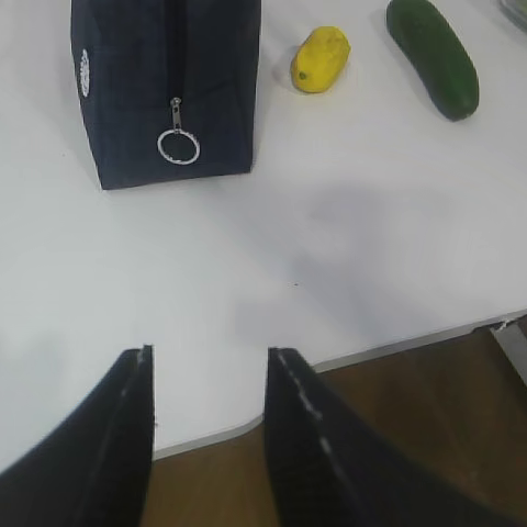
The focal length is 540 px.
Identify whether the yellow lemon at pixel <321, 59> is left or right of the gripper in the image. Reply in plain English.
right
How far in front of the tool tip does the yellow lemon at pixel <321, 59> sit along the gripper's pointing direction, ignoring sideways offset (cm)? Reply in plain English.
39.4 centimeters in the pointing direction.
